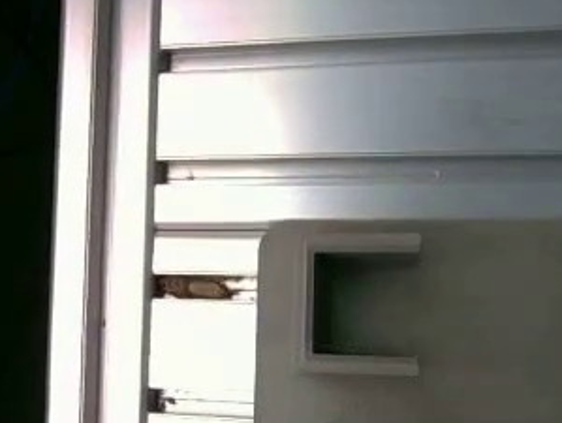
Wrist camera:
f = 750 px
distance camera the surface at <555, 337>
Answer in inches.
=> 9.4
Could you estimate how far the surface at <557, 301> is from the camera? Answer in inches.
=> 9.4
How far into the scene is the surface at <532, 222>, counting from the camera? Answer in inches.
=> 9.7
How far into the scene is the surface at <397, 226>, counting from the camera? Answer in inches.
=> 9.9
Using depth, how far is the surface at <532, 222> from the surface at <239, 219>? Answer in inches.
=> 3.6
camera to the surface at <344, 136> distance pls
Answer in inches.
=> 10.2
